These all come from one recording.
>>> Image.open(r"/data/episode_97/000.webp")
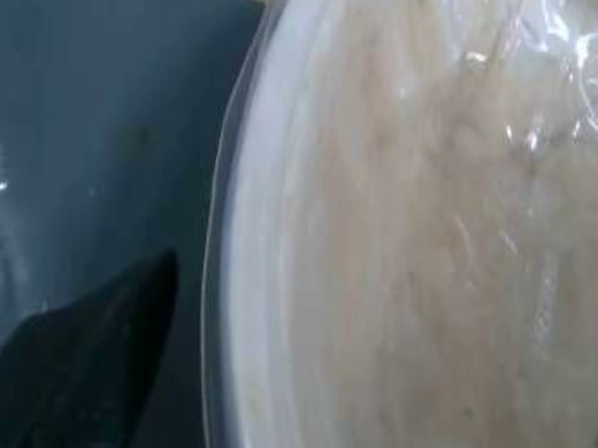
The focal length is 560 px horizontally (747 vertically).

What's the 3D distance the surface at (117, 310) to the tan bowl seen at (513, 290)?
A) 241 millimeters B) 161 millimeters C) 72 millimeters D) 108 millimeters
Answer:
D
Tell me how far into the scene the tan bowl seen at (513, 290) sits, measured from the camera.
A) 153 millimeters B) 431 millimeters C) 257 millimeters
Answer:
A
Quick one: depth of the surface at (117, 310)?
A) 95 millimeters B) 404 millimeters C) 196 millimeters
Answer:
A
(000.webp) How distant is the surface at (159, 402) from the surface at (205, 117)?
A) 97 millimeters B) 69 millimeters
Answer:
B
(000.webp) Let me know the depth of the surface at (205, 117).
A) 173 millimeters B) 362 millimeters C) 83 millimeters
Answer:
A
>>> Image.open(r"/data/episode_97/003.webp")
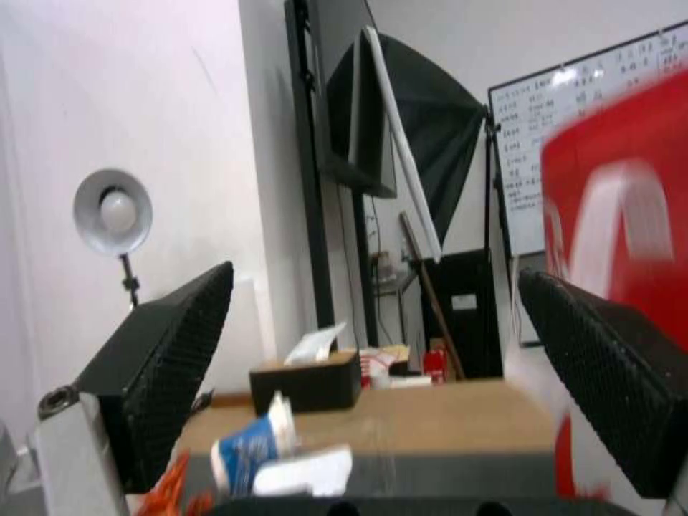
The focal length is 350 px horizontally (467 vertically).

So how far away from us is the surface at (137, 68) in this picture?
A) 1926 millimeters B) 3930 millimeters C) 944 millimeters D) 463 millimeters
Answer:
C
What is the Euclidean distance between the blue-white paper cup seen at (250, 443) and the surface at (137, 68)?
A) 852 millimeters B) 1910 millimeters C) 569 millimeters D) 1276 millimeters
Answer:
A
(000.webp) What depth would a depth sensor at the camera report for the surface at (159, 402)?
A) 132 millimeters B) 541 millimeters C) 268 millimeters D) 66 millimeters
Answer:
A
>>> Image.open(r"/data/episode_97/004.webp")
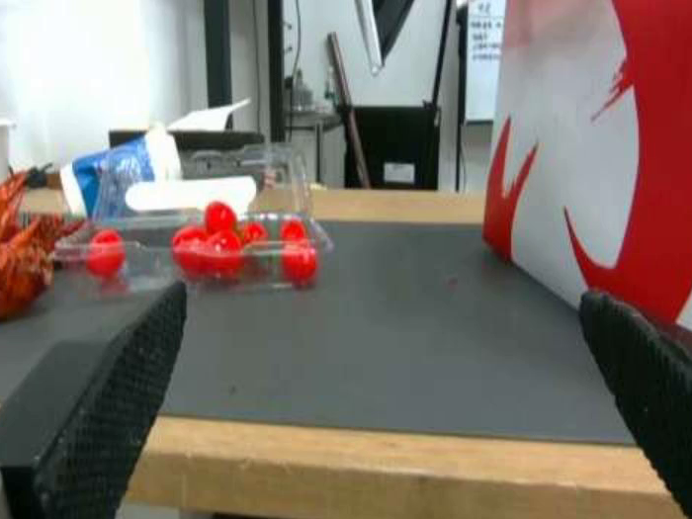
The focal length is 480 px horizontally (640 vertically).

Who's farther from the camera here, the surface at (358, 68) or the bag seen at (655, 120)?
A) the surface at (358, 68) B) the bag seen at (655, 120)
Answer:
A
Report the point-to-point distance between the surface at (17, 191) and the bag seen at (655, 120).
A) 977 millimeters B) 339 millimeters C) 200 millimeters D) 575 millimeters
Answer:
D
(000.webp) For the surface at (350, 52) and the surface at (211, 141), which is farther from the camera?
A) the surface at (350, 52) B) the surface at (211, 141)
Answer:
B
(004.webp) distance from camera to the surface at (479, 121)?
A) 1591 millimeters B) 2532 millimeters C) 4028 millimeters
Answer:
B
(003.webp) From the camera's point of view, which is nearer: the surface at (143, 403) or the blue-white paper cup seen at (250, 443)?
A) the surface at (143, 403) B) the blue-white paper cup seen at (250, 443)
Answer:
A
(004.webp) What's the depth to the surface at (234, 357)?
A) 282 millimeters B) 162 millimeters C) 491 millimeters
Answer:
A
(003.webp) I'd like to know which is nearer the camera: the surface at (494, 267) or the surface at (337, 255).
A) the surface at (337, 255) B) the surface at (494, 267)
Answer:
A
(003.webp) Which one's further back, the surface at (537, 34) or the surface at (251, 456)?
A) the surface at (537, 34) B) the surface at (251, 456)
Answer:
A
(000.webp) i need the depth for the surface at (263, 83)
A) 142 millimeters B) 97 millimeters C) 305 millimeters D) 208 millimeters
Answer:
B
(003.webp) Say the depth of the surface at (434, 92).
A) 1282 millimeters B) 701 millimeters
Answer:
A
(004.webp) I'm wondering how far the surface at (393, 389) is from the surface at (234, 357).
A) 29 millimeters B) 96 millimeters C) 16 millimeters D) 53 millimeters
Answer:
B
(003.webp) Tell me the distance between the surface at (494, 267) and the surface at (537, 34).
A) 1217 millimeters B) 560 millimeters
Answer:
A
